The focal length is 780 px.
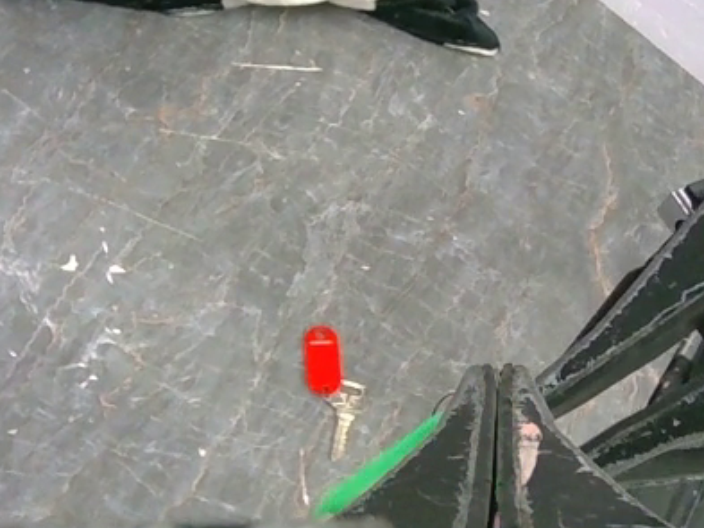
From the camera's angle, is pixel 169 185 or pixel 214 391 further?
pixel 169 185

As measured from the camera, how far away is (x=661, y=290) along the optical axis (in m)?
0.146

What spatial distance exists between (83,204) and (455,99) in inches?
12.24

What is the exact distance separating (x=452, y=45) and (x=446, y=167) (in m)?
0.145

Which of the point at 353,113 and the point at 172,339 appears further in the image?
the point at 353,113

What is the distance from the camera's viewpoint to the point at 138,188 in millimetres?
546

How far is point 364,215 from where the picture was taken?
58.0 centimetres

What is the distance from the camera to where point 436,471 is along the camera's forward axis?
9.2 cm

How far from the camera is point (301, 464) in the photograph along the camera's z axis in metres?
0.472

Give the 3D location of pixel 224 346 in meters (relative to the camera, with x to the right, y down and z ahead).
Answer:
(-0.075, 0.051, 0.501)

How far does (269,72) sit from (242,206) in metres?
0.132

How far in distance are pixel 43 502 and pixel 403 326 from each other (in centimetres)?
23.4

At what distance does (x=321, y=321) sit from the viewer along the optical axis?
526 millimetres

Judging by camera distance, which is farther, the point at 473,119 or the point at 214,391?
the point at 473,119

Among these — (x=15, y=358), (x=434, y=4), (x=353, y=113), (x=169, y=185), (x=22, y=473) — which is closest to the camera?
(x=22, y=473)

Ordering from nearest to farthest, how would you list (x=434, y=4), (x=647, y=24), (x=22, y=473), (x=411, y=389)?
(x=22, y=473) < (x=411, y=389) < (x=434, y=4) < (x=647, y=24)

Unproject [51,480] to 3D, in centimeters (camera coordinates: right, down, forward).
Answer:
(-15.4, 11.4, 43.9)

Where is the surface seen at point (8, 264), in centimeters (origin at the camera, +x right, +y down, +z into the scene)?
(-19.6, 0.0, 49.8)

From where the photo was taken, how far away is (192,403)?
1.566ft

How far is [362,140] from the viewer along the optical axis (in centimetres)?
61.8

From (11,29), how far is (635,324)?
1.812 ft

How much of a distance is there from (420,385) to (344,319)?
0.221 feet

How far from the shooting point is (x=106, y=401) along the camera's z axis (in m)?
0.468
